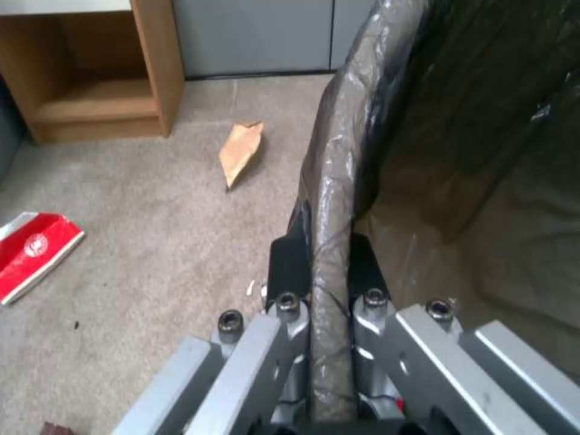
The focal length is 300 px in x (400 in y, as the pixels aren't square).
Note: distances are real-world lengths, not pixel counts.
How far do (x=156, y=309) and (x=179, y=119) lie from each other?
0.577 m

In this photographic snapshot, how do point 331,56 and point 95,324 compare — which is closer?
point 95,324

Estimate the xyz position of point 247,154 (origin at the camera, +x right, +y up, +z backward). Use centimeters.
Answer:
(-10.8, 13.3, -79.7)

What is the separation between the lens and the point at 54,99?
95.1 cm

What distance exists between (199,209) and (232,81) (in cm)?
57.2

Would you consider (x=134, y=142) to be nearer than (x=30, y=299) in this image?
No

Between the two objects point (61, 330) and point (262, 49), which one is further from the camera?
point (262, 49)

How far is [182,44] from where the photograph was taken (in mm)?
1096

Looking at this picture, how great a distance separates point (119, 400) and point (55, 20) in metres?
1.009

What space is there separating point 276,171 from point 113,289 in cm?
45.5

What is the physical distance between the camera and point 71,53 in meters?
1.056

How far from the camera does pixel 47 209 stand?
75.4cm

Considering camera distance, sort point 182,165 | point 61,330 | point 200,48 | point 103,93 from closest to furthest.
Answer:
point 61,330 → point 182,165 → point 103,93 → point 200,48

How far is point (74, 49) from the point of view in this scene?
1.058 meters

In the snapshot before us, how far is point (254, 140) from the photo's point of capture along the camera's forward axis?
82.8 cm

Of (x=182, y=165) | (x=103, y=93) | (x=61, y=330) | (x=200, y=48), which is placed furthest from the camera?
(x=200, y=48)

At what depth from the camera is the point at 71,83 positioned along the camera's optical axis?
1014 mm

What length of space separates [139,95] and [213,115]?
244 millimetres

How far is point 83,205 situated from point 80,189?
6.1cm

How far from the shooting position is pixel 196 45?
3.617ft

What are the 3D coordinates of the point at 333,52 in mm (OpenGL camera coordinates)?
(180, 495, -1149)

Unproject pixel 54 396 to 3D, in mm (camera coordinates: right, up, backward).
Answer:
(-399, -226, -501)

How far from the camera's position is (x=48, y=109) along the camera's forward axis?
91.4cm
